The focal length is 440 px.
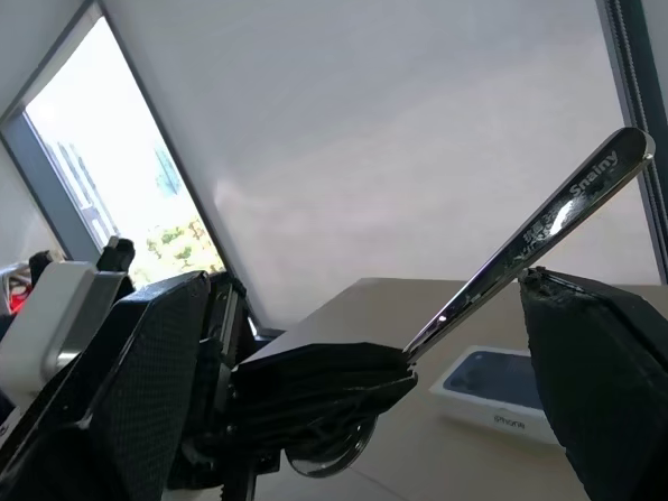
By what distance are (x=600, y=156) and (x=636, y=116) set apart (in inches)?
27.18

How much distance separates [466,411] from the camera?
0.449 metres

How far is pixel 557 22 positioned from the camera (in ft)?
2.314

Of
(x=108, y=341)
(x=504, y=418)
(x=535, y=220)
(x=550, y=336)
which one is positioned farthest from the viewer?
(x=504, y=418)

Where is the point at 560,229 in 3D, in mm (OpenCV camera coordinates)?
(59, -6, 116)

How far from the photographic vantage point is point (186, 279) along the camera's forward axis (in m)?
0.092

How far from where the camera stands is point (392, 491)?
39.6cm

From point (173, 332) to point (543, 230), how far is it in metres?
0.095

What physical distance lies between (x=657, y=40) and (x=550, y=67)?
14.8 centimetres

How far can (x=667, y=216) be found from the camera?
0.644m

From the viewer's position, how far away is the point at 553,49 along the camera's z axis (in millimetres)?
724

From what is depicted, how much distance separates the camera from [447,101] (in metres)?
0.867

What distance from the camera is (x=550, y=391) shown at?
0.089m

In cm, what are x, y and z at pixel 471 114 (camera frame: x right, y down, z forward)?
(26.0, -25.8, 84.9)

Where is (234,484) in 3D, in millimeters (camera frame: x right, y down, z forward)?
(-34, 81, 153)

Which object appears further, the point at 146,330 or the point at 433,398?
the point at 433,398

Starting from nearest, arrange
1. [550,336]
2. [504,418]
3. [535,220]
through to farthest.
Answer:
[550,336] → [535,220] → [504,418]

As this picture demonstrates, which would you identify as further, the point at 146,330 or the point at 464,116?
the point at 464,116

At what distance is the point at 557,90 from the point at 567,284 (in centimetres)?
78.2

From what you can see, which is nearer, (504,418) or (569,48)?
(504,418)

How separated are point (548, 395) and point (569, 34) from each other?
2.579 ft

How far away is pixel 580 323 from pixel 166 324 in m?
0.073

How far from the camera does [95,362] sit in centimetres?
6.4
